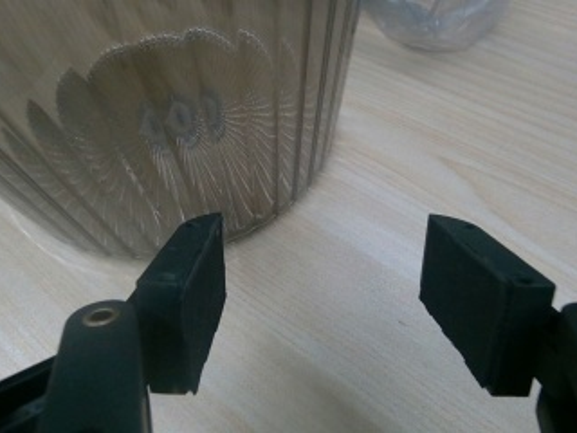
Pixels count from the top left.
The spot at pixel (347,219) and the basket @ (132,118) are 10.2 centimetres apart.
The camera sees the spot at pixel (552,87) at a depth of 22.7 centimetres.
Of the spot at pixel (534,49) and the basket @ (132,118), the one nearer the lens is the basket @ (132,118).
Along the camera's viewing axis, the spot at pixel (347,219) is 17.9 centimetres out.
